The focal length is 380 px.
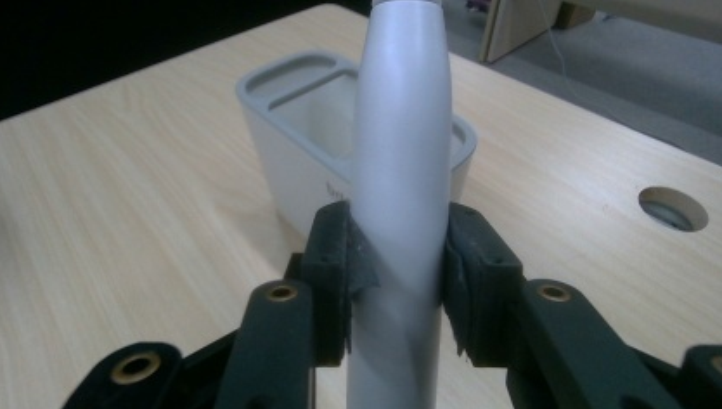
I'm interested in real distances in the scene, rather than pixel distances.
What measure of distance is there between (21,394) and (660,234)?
454 mm

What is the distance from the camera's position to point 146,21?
636mm

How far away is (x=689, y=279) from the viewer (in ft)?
0.881

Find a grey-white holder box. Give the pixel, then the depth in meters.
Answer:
[291, 162], 0.221 meters

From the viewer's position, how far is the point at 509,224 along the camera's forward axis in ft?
0.996

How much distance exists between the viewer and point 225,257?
0.287 metres

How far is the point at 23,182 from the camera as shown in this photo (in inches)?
13.61

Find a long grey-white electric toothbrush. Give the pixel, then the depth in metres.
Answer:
[400,172], 0.083 metres

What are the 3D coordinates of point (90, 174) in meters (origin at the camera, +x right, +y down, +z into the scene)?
(-0.255, -0.029, 0.352)

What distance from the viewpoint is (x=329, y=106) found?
28.2cm

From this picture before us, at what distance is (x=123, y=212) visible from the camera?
1.049ft

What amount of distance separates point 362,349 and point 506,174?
289 millimetres

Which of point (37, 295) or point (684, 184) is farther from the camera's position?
point (684, 184)

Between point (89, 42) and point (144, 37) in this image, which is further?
point (144, 37)

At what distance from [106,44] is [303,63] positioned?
1.768ft

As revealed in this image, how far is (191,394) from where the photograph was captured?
60 millimetres

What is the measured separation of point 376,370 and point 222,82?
446 millimetres

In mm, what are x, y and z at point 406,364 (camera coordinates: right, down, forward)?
(11, 39, 91)

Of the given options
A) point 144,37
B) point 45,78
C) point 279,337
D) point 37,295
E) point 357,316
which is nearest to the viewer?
point 279,337
